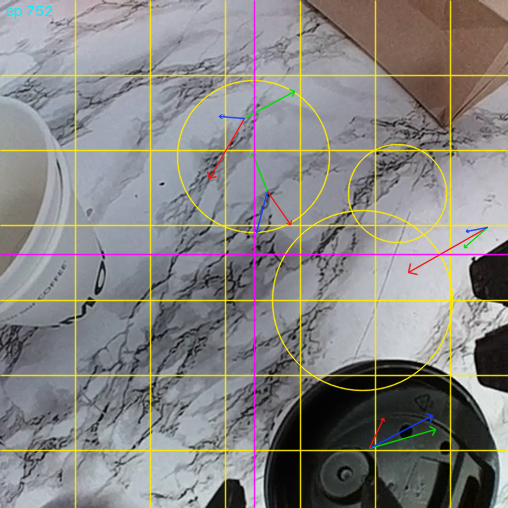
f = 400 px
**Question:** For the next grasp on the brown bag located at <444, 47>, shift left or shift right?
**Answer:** right

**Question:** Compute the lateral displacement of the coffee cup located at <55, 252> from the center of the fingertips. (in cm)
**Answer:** left 9.2

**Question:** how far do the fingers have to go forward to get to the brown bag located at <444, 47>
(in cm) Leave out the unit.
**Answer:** 25.5

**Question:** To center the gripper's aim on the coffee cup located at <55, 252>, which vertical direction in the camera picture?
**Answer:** up

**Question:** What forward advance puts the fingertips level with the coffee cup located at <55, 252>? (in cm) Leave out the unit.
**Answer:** 6.0

